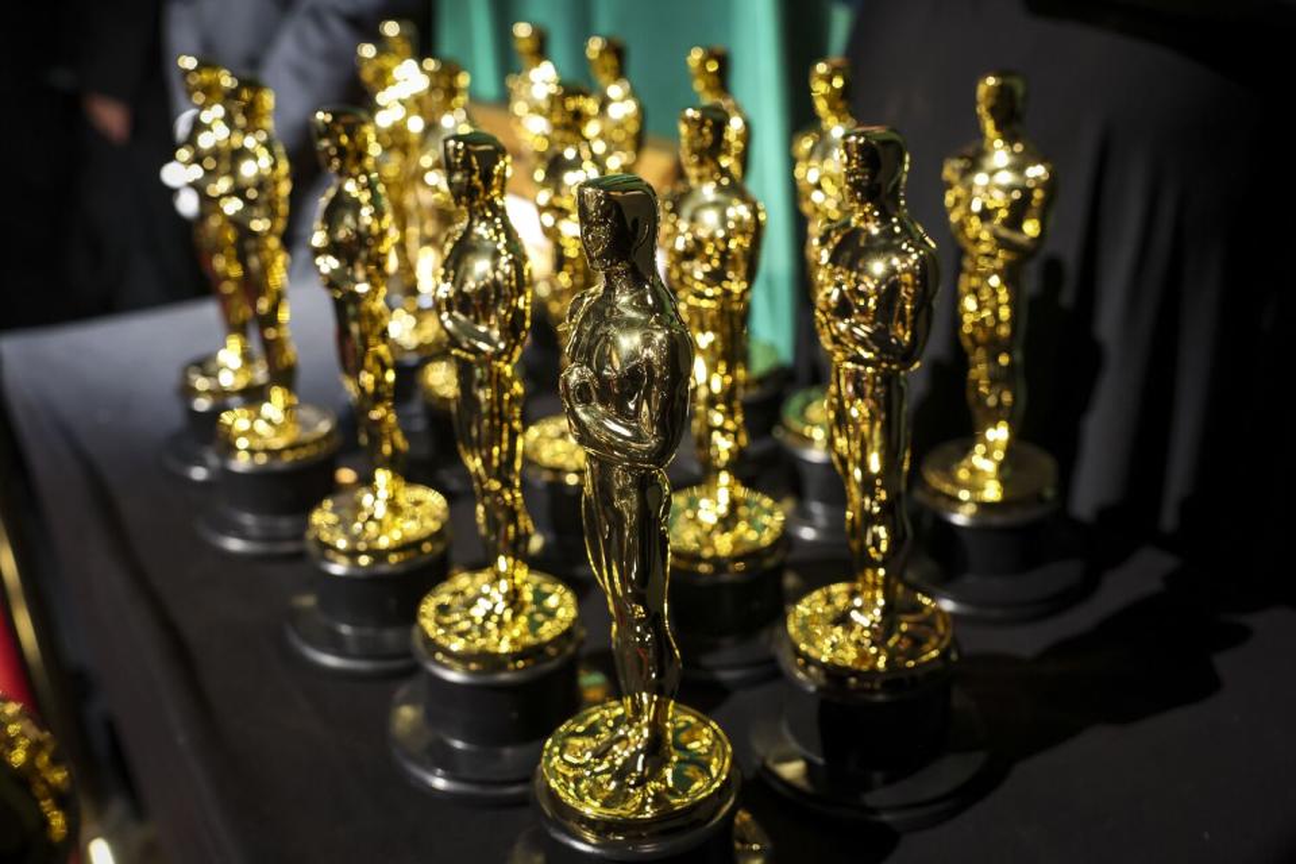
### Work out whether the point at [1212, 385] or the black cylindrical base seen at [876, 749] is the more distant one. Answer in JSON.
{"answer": "point at [1212, 385]"}

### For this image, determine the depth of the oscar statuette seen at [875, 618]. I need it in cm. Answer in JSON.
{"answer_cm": 96.5}

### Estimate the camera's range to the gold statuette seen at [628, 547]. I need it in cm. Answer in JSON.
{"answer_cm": 86.3}

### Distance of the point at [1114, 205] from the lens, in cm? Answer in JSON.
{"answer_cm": 124.8}

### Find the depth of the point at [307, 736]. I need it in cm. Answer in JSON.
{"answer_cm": 104.0}

